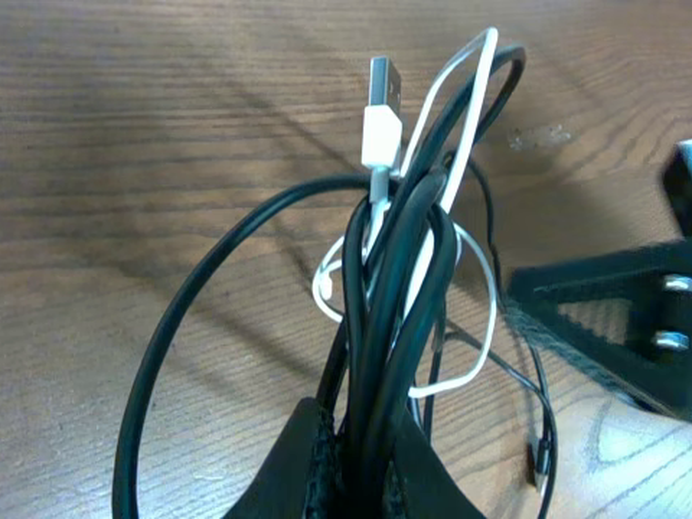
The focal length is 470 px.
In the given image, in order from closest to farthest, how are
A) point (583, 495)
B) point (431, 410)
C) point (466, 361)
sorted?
1. point (431, 410)
2. point (466, 361)
3. point (583, 495)

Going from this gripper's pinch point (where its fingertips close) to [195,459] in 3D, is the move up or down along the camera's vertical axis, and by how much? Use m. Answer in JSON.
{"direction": "down", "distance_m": 0.065}

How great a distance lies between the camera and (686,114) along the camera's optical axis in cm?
54.8

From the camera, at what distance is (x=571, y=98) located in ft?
1.463

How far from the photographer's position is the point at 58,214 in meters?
0.228

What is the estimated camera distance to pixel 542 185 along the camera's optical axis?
15.62 inches

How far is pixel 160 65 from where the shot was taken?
0.879 ft

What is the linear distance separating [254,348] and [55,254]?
0.351 feet

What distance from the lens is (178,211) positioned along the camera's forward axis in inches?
10.01

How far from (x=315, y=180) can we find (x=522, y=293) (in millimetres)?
149

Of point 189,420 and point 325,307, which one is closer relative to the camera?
point 189,420

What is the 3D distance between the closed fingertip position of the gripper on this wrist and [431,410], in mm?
218

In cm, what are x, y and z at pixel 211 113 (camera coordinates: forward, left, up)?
(27.6, 7.9, 8.6)

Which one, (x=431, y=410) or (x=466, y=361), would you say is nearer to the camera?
(x=431, y=410)

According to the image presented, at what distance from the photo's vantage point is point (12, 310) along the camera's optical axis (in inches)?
8.32

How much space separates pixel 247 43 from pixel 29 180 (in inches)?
5.94

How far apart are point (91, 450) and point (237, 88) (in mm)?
210

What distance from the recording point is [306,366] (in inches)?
10.48

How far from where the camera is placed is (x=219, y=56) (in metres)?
0.286

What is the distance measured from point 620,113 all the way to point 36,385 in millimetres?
547

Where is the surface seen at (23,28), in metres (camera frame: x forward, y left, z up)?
(0.240, 0.165, 0.118)

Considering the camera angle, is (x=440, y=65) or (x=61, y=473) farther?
(x=440, y=65)

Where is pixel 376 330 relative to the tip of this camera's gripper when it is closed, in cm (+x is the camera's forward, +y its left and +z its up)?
(-0.6, -0.5, 2.0)

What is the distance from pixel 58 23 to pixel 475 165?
0.283 metres

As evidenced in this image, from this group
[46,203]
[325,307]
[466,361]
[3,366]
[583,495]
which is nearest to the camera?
[3,366]

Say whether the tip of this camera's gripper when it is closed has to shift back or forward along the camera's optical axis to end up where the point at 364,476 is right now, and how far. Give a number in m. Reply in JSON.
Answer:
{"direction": "back", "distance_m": 0.017}

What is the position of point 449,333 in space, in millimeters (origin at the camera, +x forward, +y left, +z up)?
(317, -70, -51)
